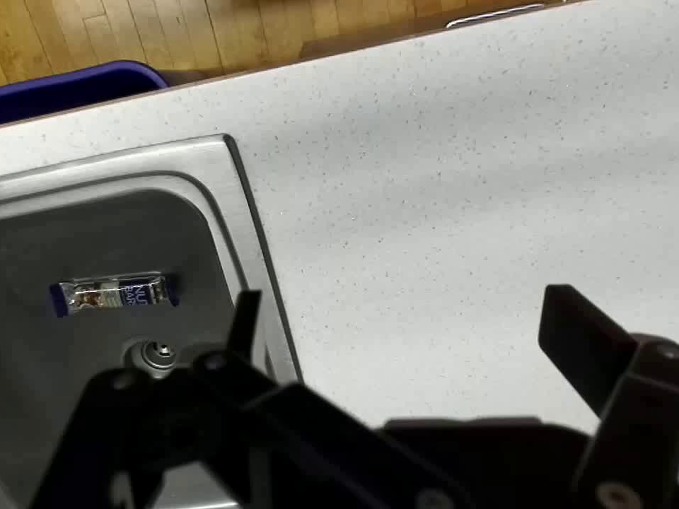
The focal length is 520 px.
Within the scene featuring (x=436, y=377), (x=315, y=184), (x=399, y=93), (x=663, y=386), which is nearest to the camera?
(x=663, y=386)

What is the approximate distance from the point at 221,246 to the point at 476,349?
281mm

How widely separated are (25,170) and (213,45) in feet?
3.02

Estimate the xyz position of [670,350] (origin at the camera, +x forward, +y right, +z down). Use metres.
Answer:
(0.118, 0.072, 0.021)

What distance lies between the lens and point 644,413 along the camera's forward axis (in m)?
0.09

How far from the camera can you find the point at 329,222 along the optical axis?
47.8 cm

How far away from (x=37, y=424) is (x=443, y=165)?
667 millimetres

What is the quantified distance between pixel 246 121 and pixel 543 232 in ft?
0.95

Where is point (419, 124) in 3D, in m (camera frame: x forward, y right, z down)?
(0.442, 0.067, -0.110)

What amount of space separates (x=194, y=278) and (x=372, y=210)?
28.2cm

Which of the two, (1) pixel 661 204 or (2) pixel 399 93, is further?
(1) pixel 661 204

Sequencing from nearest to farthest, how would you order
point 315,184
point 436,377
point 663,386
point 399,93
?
point 663,386 → point 399,93 → point 315,184 → point 436,377

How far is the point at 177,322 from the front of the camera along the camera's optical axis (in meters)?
0.67

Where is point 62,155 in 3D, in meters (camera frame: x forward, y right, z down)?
(0.441, -0.245, -0.088)

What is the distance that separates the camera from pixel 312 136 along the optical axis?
0.44 metres

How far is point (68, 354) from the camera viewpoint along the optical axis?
68.9 centimetres

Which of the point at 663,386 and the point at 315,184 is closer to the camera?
the point at 663,386

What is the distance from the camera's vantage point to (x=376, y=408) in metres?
0.58

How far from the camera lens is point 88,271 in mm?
633

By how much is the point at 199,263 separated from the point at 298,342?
0.601 ft

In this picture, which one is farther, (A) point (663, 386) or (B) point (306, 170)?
(B) point (306, 170)

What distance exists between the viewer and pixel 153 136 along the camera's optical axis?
1.434ft

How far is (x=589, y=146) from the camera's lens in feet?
1.50
